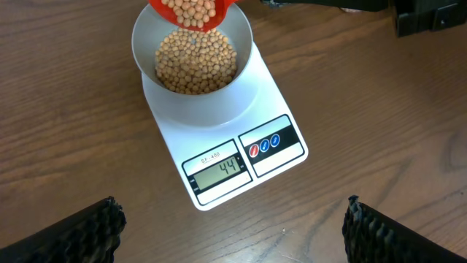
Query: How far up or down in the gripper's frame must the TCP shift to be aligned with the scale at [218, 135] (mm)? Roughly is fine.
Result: Down by 55 mm.
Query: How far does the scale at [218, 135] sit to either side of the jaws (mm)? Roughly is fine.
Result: Left by 19 mm.
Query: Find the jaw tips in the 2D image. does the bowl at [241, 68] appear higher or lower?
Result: Higher.
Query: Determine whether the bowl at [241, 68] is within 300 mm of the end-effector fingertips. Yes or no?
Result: Yes.
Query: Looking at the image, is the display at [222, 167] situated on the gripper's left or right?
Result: Left.
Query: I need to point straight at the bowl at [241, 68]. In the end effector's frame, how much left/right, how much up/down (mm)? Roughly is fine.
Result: Right by 7 mm / up by 21 mm.
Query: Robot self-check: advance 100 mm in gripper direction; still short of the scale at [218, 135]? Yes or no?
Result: Yes.
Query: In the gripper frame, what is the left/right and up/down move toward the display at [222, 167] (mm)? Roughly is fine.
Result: Left by 15 mm / down by 88 mm.
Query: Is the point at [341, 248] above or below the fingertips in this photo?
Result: Below.
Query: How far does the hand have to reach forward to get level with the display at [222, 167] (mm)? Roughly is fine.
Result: 161 mm.
